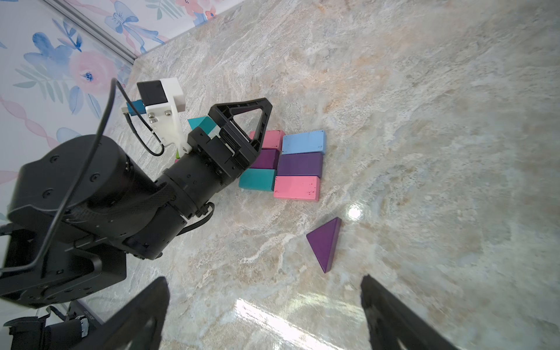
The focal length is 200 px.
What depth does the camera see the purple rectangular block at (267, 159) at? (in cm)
30.1 cm.
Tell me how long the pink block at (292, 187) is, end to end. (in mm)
63 mm.
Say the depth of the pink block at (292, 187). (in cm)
26.7 cm.
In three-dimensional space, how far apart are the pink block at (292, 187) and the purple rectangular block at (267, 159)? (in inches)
2.4 in.
